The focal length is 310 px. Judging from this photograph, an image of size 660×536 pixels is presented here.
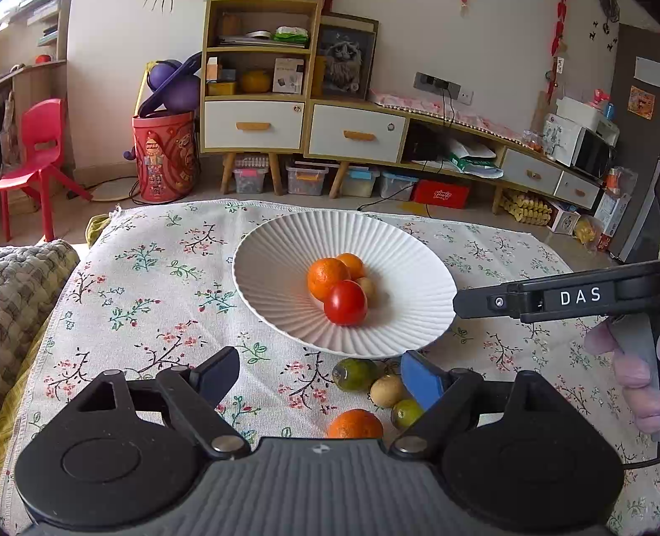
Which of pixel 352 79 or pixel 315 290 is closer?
pixel 315 290

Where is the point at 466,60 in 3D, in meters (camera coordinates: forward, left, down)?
(1.162, -0.667, -1.014)

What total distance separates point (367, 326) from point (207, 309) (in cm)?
14.2

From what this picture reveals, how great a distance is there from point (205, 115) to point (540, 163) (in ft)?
5.06

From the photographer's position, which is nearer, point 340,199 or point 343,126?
point 343,126

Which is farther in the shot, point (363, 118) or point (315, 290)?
point (363, 118)

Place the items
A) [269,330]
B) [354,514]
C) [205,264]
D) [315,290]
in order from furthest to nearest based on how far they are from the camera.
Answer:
[205,264] > [315,290] > [269,330] > [354,514]

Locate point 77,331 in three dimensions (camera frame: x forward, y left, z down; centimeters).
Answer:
(20.2, 22.1, 5.3)

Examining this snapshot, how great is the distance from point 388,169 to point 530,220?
0.90 meters

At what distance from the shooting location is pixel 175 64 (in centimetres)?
85.7

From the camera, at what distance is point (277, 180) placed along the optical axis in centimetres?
118.8

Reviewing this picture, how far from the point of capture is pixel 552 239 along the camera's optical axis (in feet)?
4.66

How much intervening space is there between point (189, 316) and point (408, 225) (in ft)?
1.11

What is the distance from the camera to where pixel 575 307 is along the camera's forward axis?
110 mm

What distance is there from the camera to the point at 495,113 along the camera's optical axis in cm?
134.3

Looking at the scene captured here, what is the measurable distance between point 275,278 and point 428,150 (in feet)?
3.81

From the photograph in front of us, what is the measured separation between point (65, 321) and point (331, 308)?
0.808 feet

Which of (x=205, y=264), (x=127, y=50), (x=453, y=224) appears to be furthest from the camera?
(x=127, y=50)

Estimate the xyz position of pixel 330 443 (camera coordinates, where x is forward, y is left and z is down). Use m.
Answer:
(0.060, 0.000, 0.038)

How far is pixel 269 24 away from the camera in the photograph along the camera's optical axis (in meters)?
0.93

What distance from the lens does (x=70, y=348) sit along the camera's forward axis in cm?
18.8

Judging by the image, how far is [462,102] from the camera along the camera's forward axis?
129.5 centimetres

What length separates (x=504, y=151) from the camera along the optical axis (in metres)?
1.21
